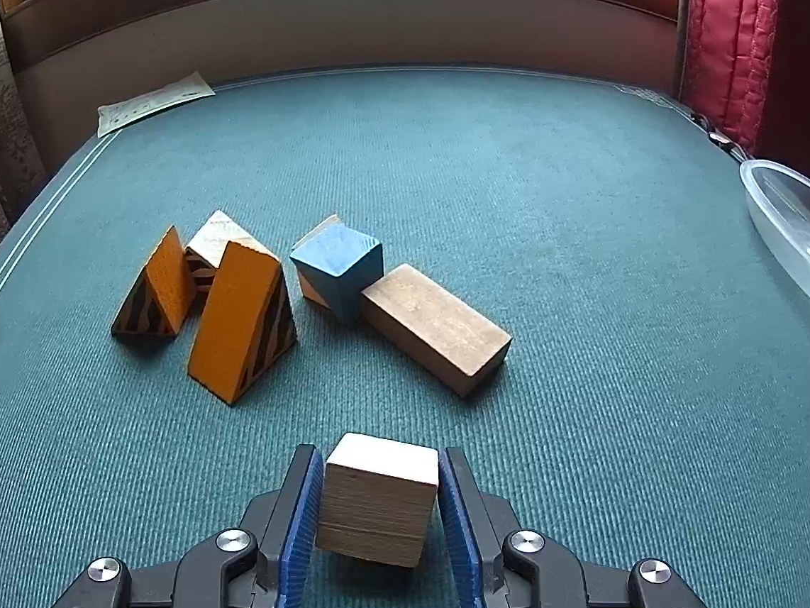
[request] For the blue cube near x=342, y=261 to reach the location of the pale wooden cube near x=381, y=485, what distances along the camera's left/right, up/down and forward/back are needed? Give it in cm.
[reply] right 1.5, down 6.9 and back 6.6
[request] Is the width of the pale wooden cube near x=381, y=485 over 6.9 cm? (yes/no)
[reply] no
[request] The paper near x=118, y=114 doesn't move. Which way, right or left, does the pale wooden cube near x=381, y=485 need to travel in the image to reach it?
[reply] left
[request] To get the paper near x=118, y=114 over to the pale wooden cube near x=381, y=485, would it have to move closer to the camera or farther from the camera?
[reply] closer
[request] is the paper near x=118, y=114 down or up from the pale wooden cube near x=381, y=485 in the photo? one word answer
[reply] up
